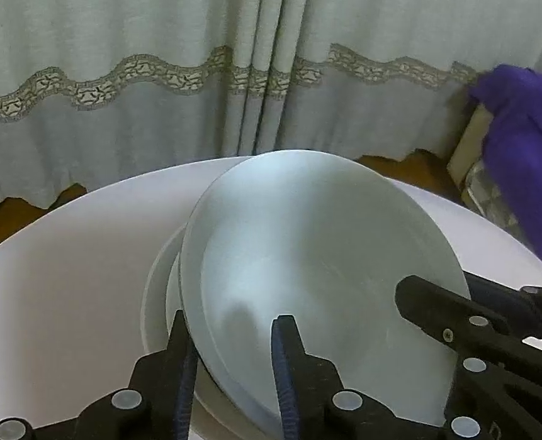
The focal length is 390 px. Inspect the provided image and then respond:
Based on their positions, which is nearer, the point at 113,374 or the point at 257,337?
the point at 257,337

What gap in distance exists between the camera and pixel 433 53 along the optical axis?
3.228ft

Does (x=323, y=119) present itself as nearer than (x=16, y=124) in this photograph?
No

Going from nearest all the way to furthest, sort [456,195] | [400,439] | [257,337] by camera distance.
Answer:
[400,439]
[257,337]
[456,195]

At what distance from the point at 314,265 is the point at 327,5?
780 millimetres

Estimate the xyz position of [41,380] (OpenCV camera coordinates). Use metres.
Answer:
(-0.125, 0.090, 0.179)

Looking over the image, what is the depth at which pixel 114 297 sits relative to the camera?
220mm

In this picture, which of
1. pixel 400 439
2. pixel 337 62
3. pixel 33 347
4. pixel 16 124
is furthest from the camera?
pixel 337 62

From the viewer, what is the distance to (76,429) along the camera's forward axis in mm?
65

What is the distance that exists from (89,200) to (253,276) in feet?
0.50

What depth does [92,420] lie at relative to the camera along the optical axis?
68 millimetres

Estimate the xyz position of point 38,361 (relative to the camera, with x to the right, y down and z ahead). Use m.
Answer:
(-0.130, 0.081, 0.185)

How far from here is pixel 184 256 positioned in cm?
11.9

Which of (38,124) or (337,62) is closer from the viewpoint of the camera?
(38,124)

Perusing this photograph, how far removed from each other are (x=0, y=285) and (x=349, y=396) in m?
0.22

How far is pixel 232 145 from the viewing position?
98.3 cm

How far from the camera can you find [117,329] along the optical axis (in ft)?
0.68

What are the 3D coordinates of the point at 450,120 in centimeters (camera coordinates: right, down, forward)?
(61.8, -33.7, 121.8)

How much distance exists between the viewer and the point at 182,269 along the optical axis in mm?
117

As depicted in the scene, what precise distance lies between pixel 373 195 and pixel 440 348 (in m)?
0.07

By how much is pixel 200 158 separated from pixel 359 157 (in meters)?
0.53

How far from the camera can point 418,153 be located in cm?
137.4

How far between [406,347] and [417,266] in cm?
3.6
